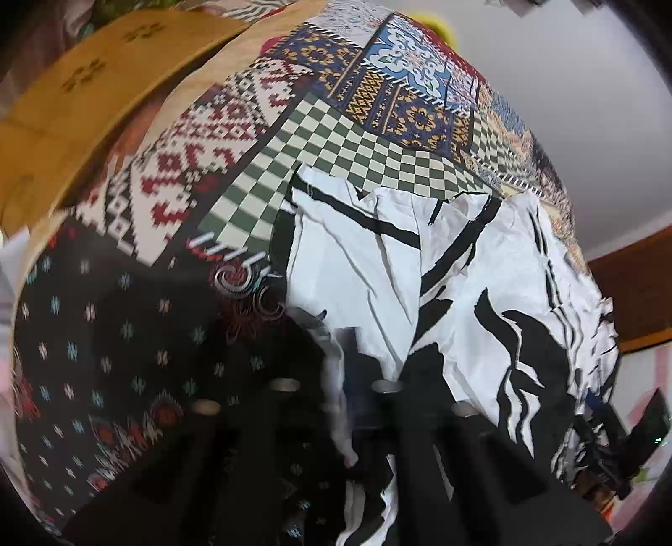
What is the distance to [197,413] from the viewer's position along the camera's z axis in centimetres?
6.5

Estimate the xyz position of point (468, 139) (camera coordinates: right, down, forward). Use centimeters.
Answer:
(17.4, -17.5, 27.7)

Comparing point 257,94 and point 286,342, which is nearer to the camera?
point 286,342

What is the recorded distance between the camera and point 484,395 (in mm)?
120

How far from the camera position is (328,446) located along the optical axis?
0.333 feet

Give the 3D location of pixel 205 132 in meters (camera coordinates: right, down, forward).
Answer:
(-0.096, -0.102, 0.150)

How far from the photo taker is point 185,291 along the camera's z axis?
0.331 feet

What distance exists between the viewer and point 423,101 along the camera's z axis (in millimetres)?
278

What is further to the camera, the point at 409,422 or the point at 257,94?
the point at 257,94

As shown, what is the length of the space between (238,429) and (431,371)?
0.092 m

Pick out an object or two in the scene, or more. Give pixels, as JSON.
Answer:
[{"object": "yellow wooden board", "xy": [84, 93]}]

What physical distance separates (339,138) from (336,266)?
0.471 ft

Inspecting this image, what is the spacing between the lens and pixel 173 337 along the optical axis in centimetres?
8.9

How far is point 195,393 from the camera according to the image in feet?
0.283

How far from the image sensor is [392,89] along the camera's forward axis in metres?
0.269

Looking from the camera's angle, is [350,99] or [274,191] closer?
[274,191]

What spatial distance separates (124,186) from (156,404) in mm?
113

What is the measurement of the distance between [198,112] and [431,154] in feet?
0.751
